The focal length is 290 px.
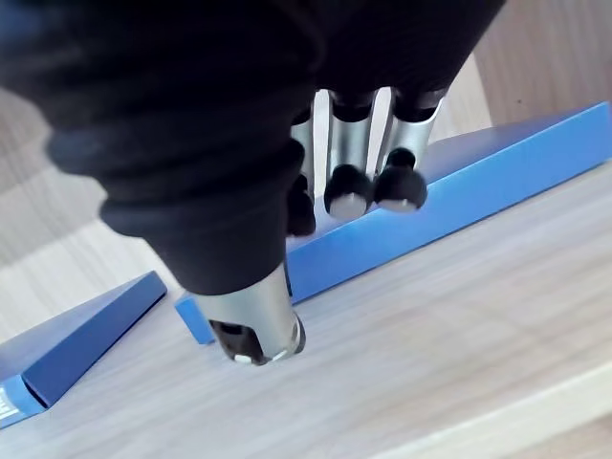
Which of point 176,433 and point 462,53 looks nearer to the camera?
point 462,53

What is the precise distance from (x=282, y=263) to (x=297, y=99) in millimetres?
40

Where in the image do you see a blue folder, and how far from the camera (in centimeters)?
(496, 182), 18.0 centimeters

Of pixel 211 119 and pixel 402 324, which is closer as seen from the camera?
pixel 211 119

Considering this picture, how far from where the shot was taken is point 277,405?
0.11 metres

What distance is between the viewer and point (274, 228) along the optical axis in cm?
6.8

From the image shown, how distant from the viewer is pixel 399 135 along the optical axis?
4.84 inches

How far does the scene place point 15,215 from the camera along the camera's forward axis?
1.309 feet

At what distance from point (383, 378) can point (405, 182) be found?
0.237 ft

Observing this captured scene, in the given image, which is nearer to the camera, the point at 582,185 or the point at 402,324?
the point at 402,324

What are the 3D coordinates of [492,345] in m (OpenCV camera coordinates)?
(0.060, 0.032, 0.088)

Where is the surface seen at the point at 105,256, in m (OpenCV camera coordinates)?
(-0.272, 0.023, 0.408)

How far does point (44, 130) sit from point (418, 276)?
0.48 meters

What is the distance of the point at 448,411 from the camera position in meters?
0.07

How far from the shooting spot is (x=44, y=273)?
410 mm

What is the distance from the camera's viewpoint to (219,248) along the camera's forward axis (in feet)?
0.20

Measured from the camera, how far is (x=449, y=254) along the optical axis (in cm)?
15.5

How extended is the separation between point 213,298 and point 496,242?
0.484ft
